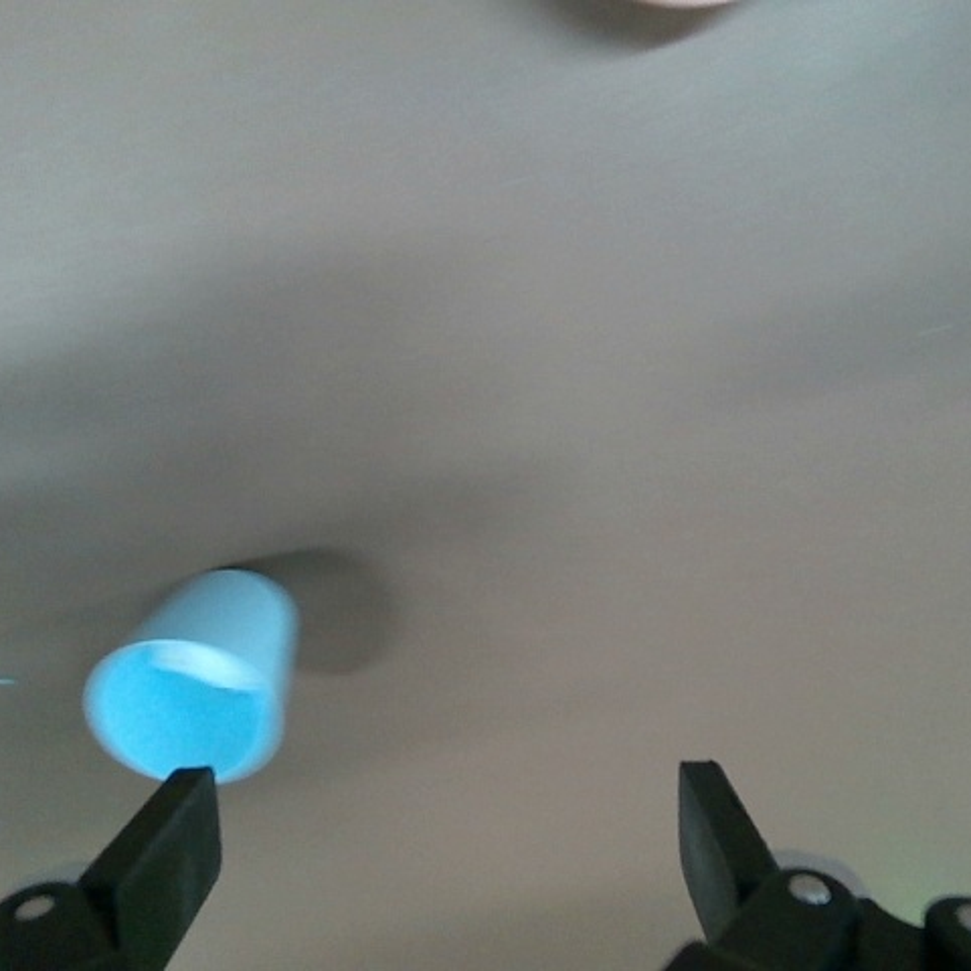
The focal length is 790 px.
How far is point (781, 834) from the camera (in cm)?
47.8
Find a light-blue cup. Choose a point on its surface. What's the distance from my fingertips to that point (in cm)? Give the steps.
Where the fingertips would meet: pixel (453, 773), depth ≈ 16.4 cm
Light-blue cup: pixel (191, 692), depth ≈ 33.5 cm
Forward = object depth − fingertip depth = 33.5 − 16.4 = 17.1 cm
Right of the fingertips ≈ -12.4 cm
Down from the fingertips ≈ 2.8 cm
Distance = √(forward² + right² + down²) = √(17.1² + (-12.4)² + 2.8²) = 21.3 cm
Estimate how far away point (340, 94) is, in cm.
31.6
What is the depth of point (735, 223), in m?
0.339
